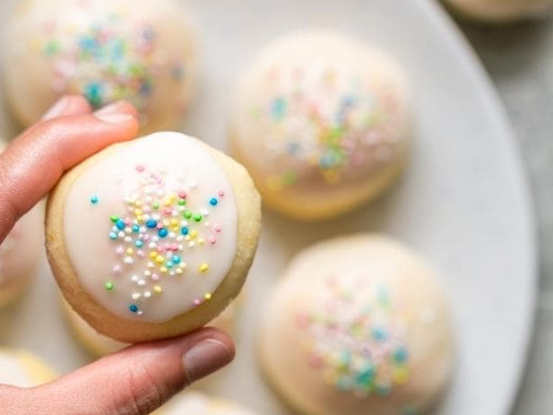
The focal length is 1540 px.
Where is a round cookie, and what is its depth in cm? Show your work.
Position in the image: (152, 237)
Endpoints: (61, 290), (249, 177)
Span in pixels = sqrt((249 - 61)**2 + (290 - 177)**2) = 219 px
Actual span ~ 5.6 cm
Depth = focal length * actual span / span in pixels = 1540 * 5.6 / 219 = 39.4 cm
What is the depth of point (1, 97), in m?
0.531
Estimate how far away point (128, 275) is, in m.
0.392
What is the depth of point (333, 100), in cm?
51.1
